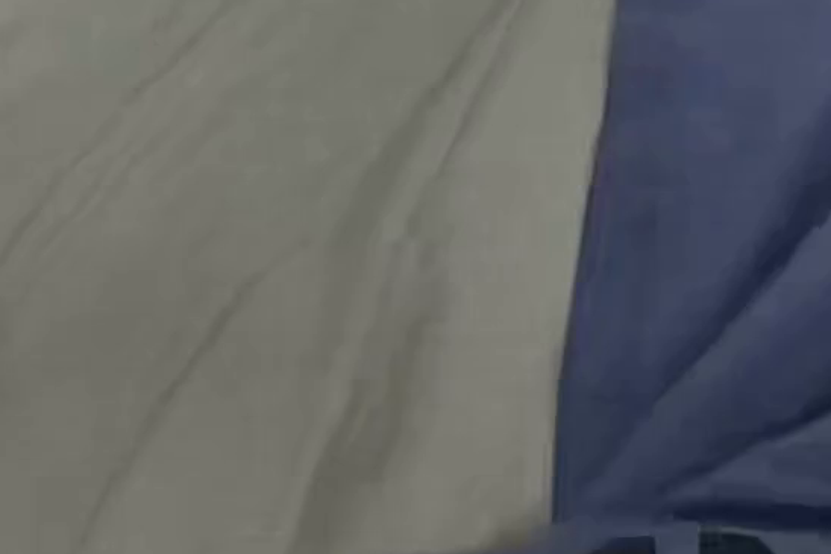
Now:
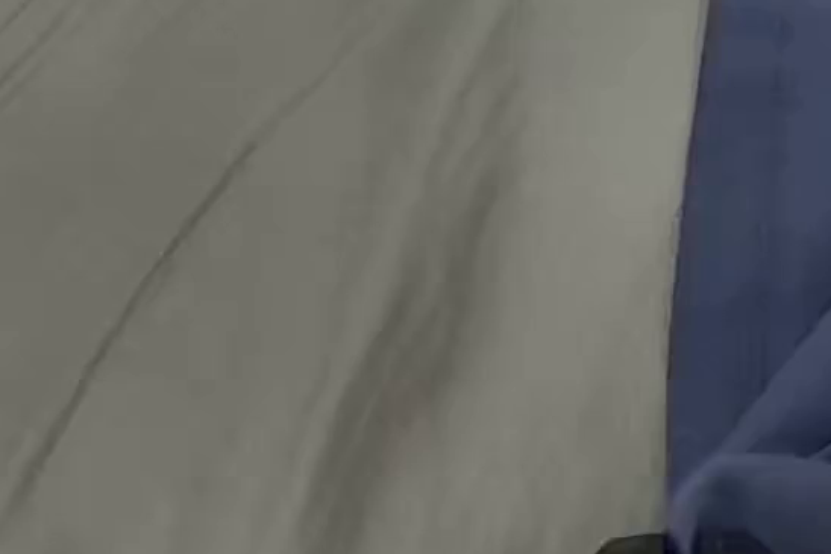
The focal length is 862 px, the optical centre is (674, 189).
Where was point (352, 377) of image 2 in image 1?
[319, 468]
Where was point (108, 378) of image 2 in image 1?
[135, 475]
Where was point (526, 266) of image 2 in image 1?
[449, 381]
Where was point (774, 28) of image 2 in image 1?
[649, 179]
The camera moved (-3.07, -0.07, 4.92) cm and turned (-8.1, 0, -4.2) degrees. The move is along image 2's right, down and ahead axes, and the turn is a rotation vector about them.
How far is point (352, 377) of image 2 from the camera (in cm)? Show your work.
Match in image 1: (319, 468)
Lens distortion: too large to triangulate
Depth by eye ≈ 14.7 cm
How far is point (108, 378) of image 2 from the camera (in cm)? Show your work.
Match in image 1: (135, 475)
Lens distortion: too large to triangulate
Depth by eye ≈ 13.8 cm
